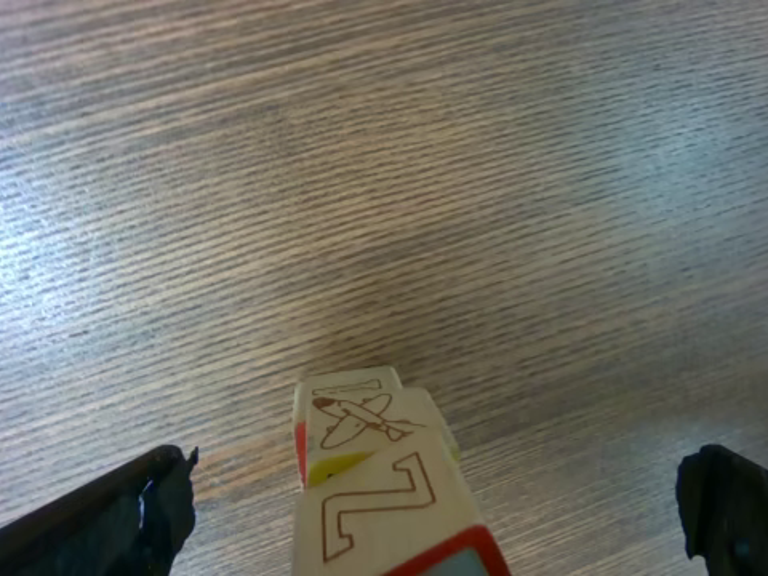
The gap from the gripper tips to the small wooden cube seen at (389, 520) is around 0.02 metres.
